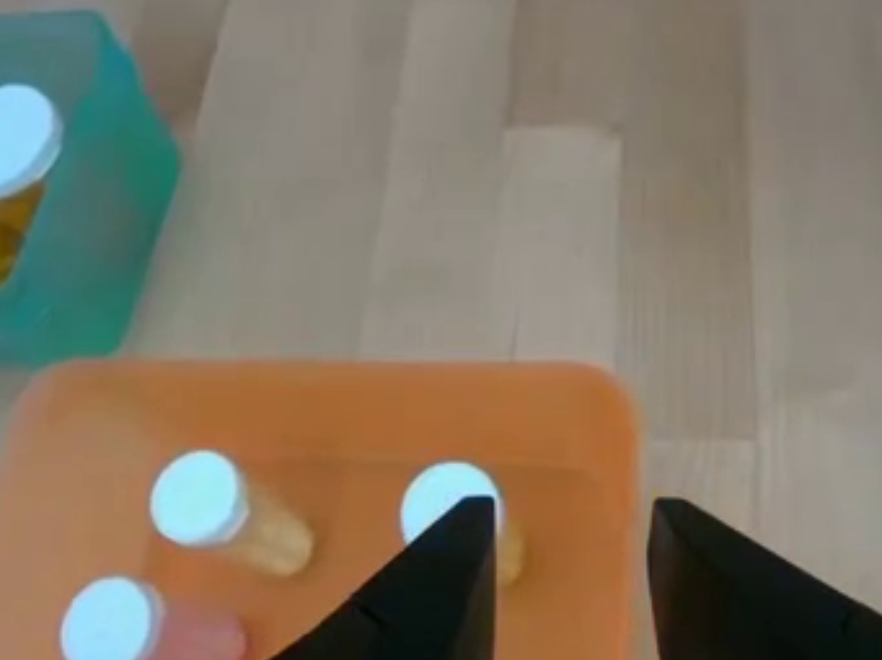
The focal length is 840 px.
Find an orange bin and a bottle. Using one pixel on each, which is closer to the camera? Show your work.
Orange bin: at (327, 430), depth ~ 27.9 cm
Bottle: at (218, 513), depth ~ 23.0 cm
Depths: 23.0 < 27.9
Closer: bottle
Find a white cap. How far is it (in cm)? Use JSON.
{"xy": [1, 141], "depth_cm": 29.7}
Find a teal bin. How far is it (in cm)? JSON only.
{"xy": [53, 317], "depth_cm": 29.8}
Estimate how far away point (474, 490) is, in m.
0.22
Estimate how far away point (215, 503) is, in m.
0.23
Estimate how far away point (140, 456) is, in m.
0.29
